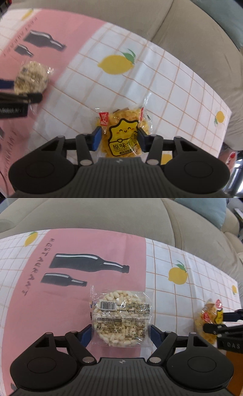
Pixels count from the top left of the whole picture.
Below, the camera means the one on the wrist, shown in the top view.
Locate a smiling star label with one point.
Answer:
[122,135]

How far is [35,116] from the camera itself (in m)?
0.175

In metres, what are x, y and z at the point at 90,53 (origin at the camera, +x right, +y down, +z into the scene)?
(-0.061, -0.102, 0.214)

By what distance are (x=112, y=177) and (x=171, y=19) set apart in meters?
0.450

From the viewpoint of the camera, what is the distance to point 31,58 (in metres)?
0.193

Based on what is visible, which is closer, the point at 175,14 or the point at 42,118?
the point at 42,118

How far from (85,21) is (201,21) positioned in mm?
483

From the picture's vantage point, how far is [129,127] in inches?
5.27

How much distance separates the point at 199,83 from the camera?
0.244 meters

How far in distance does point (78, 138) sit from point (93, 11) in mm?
339

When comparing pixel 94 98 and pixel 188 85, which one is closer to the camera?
pixel 94 98

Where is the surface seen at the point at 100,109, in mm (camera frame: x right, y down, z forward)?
(-34, 11, 197)

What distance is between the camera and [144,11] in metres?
0.272

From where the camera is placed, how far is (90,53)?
214mm

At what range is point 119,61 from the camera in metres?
0.219

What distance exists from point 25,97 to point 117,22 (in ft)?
0.900

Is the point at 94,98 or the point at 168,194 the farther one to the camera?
the point at 94,98

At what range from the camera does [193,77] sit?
0.244m
